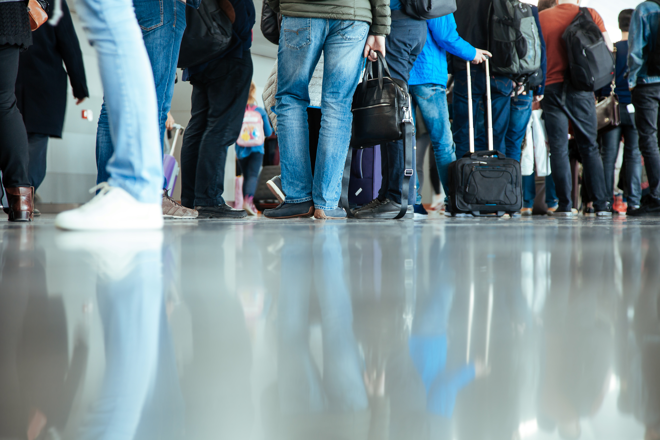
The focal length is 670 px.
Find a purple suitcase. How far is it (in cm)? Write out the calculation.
Position in the image: (171, 162)
Edges: (168, 194), (177, 123)
Span in pixels = √((177 - 168)² + (194 - 123)²) = 72 px
Physical span ≈ 52.8 cm
Depth = focal length · physical span / span in pixels = 670 · 52.8 / 72 = 491.3 cm
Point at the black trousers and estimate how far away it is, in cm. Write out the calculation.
Position in the image: (399, 69)
Edges: (391, 199), (408, 17)
Span in pixels = √((408 - 391)² + (199 - 17)²) = 183 px
Physical span ≈ 86.2 cm
Depth = focal length · physical span / span in pixels = 670 · 86.2 / 183 = 315.6 cm
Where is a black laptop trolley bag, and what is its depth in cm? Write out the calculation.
Position in the image: (485, 174)
Edges: (468, 61), (489, 215)
Span in pixels = √((489 - 468)² + (215 - 61)²) = 155 px
Physical span ≈ 80.7 cm
Depth = focal length · physical span / span in pixels = 670 · 80.7 / 155 = 348.8 cm
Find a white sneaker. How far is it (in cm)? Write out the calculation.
Position in the image: (111, 212)
Edges: (57, 215), (161, 211)
Span in pixels = √((161 - 57)² + (215 - 211)²) = 104 px
Physical span ≈ 29.5 cm
Depth = focal length · physical span / span in pixels = 670 · 29.5 / 104 = 190.0 cm
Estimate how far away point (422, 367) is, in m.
1.256
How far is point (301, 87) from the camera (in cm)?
291.2
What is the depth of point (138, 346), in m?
1.266
